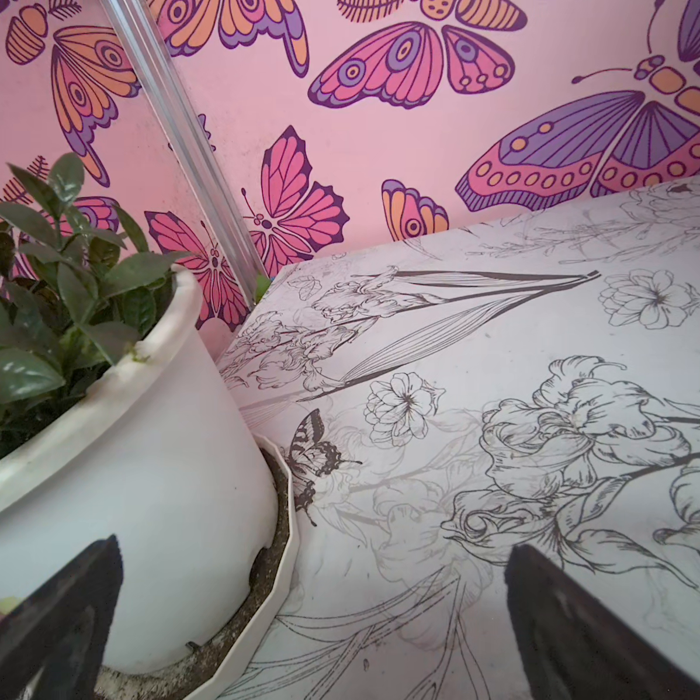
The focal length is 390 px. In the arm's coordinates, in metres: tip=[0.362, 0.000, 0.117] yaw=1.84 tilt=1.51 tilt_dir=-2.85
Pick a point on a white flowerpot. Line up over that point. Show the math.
White flowerpot: at (146, 467)
Where the gripper would land: below the image
Error right in the image: about -0.067 m
Error up in the image: about 0.051 m
Image right, in the arm's axes = (cos(yaw), sin(yaw)) = (cos(1.84), sin(1.84)) = (-0.266, 0.964)
Image up, in the arm's axes = (-sin(yaw), cos(yaw)) = (-0.964, -0.266)
Move = error right * image right + error up * image up = -0.067 * (-0.266, 0.964) + 0.051 * (-0.964, -0.266) = (-0.031, -0.078) m
New position = tip + move = (0.362, 0.000) + (-0.031, -0.078) = (0.331, -0.078) m
Distance to move = sqrt((-0.031)^2 + (-0.078)^2) = 0.084 m
Already lined up (within 0.02 m)? 0.084 >= 0.02, so no
